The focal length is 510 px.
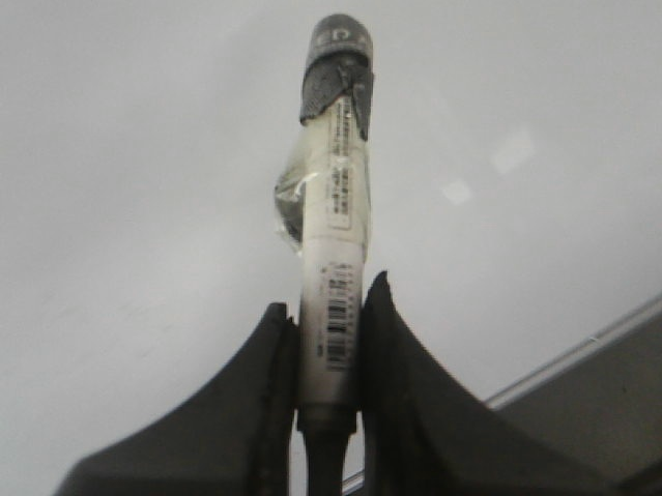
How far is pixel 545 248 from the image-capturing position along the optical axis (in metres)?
0.350

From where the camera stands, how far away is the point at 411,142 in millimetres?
284

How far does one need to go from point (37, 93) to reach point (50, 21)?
1.29 inches

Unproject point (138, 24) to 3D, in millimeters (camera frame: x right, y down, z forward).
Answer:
(-85, -99, 223)

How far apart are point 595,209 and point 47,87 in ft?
1.078

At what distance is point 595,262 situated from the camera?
1.212ft

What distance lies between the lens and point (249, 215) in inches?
11.19

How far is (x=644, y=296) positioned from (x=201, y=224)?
34.4cm

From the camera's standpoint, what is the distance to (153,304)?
0.301 m

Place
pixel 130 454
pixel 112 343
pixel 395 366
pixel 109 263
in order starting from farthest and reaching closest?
pixel 112 343, pixel 109 263, pixel 395 366, pixel 130 454

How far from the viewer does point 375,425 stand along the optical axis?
99 millimetres

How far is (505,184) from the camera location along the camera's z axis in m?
0.314

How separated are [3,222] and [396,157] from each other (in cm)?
20.6

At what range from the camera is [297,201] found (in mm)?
128

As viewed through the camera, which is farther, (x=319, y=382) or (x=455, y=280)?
(x=455, y=280)

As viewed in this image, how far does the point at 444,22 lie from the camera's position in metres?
0.252

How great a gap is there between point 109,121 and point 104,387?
0.173 m

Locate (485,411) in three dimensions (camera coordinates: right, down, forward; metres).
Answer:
(0.024, 0.025, 0.079)

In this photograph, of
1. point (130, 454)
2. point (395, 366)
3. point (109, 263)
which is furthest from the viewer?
point (109, 263)

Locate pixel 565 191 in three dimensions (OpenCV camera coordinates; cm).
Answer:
(15.1, -3.7, 32.7)

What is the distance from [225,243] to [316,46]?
0.569ft

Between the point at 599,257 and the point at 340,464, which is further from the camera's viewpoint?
the point at 599,257

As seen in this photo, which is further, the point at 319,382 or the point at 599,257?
the point at 599,257
